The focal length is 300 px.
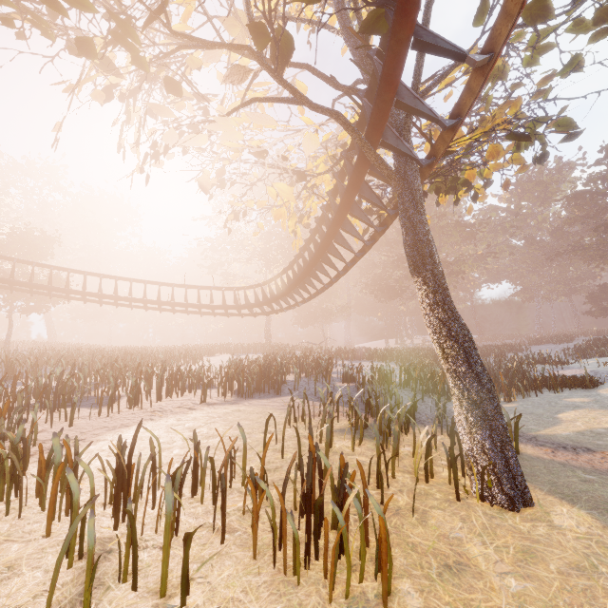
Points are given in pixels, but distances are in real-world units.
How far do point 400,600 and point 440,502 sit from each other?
7.20 ft

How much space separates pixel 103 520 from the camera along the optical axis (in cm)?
415

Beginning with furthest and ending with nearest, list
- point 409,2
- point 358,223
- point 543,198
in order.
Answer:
point 543,198 → point 358,223 → point 409,2

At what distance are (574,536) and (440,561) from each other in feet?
6.76

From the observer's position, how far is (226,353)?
34.6m

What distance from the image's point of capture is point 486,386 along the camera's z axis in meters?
5.20

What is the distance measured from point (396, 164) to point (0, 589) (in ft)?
27.5

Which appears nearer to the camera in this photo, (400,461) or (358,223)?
(400,461)

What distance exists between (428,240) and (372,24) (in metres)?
3.82

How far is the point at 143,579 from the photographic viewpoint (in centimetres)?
320

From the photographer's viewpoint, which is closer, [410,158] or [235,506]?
[235,506]

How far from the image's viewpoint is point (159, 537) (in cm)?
385

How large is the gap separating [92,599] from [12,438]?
3.46 meters

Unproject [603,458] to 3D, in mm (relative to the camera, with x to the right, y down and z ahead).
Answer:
(6493, 3344, 6586)

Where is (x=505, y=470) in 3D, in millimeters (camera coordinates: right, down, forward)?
(3198, 2641, 4816)

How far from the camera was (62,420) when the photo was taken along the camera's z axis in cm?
822

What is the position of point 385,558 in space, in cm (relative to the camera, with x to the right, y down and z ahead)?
(78, 245, 294)

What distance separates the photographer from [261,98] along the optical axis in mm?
5555

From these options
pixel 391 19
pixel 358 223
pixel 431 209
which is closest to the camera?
pixel 391 19

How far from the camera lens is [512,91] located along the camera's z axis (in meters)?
10.2

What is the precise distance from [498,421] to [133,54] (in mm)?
8095

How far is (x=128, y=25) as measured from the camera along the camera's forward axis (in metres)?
4.64
